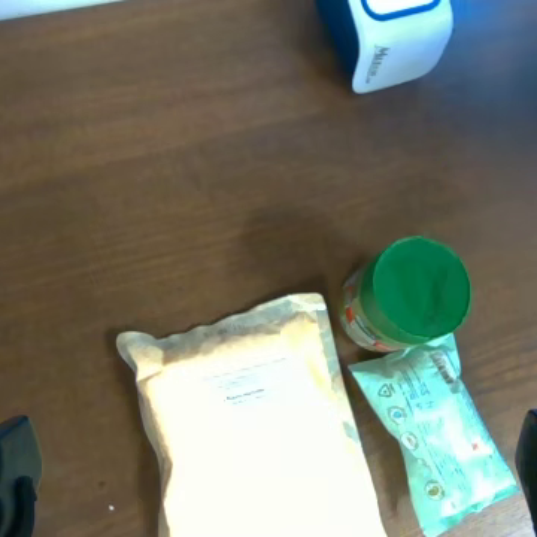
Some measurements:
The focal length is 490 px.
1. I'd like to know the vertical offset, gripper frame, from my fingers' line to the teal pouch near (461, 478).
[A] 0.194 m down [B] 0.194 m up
A
